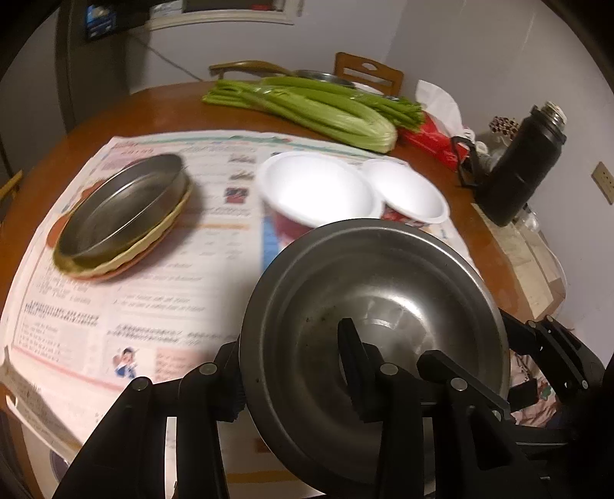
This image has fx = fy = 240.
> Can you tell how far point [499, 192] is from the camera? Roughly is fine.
33 centimetres.
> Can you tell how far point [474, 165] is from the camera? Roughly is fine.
42 centimetres.
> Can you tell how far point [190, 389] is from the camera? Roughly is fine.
6 centimetres.
